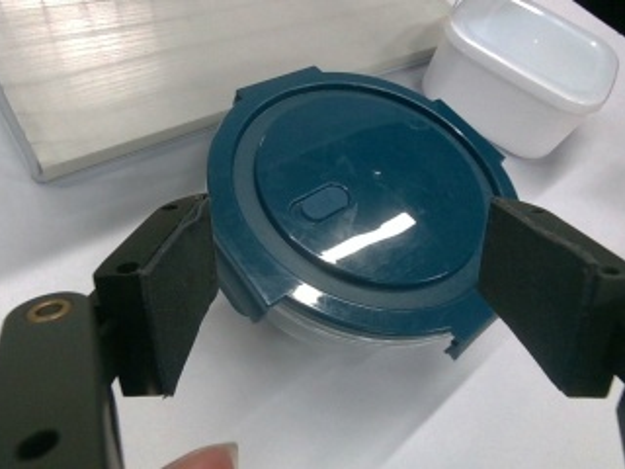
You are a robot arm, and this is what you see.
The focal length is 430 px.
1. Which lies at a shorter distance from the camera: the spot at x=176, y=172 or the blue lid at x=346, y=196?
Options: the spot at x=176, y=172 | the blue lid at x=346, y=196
the blue lid at x=346, y=196
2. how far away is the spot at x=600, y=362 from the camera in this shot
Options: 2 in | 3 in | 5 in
3 in
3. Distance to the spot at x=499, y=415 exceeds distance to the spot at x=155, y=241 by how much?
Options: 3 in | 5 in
5 in
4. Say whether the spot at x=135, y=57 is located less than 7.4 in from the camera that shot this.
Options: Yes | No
No
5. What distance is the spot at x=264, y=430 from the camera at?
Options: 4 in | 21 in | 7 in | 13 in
7 in
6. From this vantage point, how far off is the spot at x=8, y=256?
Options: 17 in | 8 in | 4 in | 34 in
8 in
